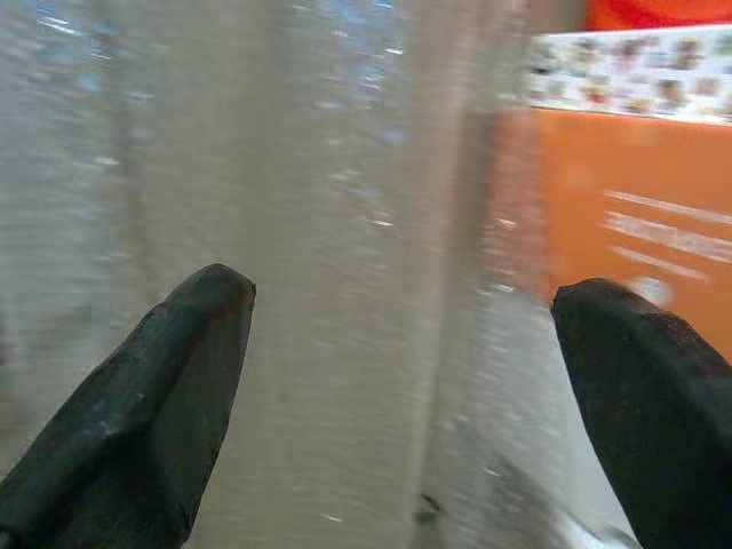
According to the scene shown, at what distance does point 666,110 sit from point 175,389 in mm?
286

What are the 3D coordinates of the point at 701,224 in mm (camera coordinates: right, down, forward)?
(174, -23, 240)

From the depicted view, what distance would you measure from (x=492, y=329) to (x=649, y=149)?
159 millimetres

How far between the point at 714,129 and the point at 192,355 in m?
0.269

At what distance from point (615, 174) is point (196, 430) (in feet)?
0.898

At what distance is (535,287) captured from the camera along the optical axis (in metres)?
0.322

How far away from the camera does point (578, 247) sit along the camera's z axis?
0.294 m

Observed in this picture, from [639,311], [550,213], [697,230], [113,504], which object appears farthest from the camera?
[550,213]

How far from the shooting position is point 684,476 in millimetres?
62

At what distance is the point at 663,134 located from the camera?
9.71 inches

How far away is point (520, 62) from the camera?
30.6 cm

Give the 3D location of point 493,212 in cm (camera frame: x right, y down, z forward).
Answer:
(8.8, -4.0, 32.0)

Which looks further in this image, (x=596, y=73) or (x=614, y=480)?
(x=596, y=73)

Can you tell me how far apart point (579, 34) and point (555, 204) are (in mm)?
108

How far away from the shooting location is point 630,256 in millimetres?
271

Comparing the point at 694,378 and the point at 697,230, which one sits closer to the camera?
the point at 694,378

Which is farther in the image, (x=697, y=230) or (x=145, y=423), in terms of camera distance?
(x=697, y=230)

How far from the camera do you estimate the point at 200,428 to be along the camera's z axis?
0.232ft

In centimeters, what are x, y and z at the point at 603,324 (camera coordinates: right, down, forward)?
(4.2, 1.0, 8.2)

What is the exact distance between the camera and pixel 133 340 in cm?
6.7

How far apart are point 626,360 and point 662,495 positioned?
0.019 m

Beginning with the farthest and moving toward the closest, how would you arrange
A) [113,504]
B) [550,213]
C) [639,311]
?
1. [550,213]
2. [639,311]
3. [113,504]

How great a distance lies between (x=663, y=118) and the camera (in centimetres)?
25.0
